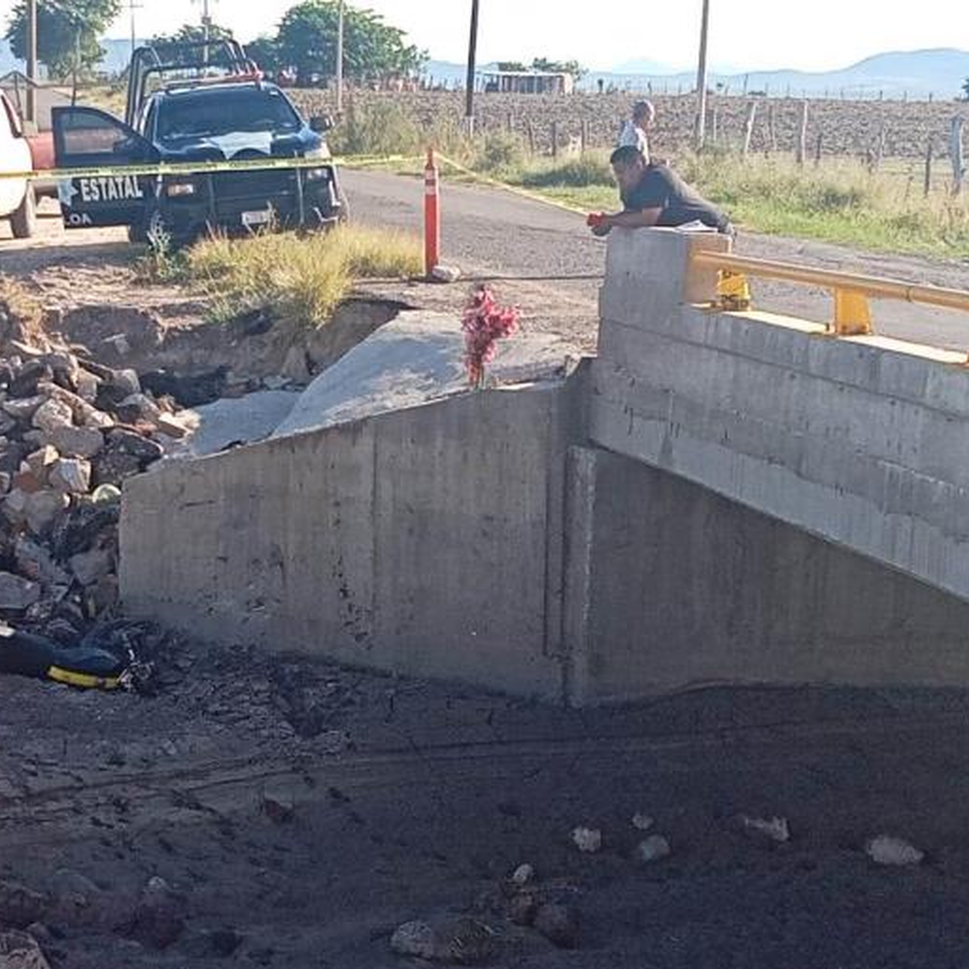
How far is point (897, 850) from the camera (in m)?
10.227
